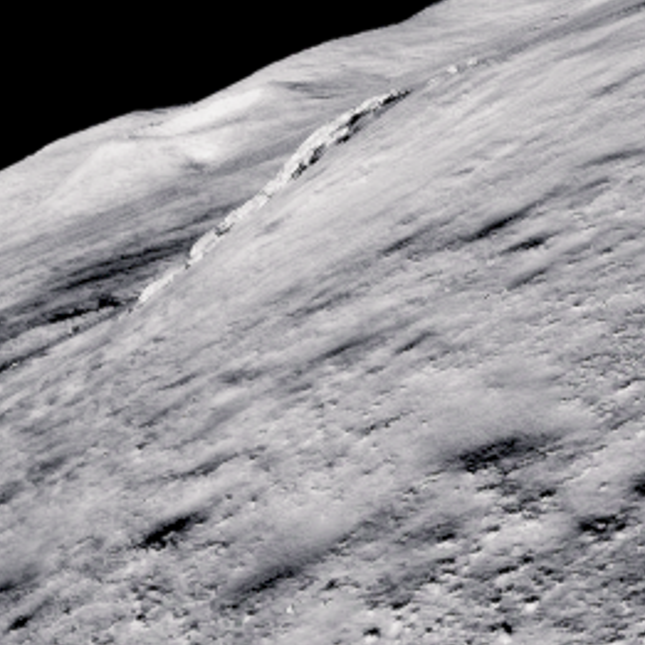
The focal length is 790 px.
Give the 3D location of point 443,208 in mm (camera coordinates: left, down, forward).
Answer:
(-1902, -1735, 11965)

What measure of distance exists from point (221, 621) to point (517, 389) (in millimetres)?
2534

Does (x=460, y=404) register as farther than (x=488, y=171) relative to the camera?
No

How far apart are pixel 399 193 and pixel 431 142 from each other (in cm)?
251

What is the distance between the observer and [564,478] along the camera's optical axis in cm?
432

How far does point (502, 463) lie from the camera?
4.87 metres

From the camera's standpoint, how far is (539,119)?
12684mm

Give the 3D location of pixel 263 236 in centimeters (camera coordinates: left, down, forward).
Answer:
(122, -199, 1883)

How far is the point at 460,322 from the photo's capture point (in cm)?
761

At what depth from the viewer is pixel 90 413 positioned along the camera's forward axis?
1439 centimetres

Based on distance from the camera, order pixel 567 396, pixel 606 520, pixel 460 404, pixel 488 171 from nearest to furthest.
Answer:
pixel 606 520, pixel 567 396, pixel 460 404, pixel 488 171

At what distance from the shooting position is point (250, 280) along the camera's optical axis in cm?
1576

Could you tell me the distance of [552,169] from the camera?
34.2 ft

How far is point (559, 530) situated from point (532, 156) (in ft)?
28.2

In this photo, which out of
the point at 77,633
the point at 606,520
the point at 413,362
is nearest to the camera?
the point at 606,520

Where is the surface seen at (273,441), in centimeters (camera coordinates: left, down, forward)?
(41, 114, 775)

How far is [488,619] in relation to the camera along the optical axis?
3689 millimetres

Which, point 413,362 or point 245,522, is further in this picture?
point 413,362

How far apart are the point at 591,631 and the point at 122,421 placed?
9967 millimetres

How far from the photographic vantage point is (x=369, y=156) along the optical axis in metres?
18.2

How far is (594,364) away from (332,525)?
214 cm

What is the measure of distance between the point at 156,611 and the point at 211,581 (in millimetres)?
455

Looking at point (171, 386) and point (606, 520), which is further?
point (171, 386)
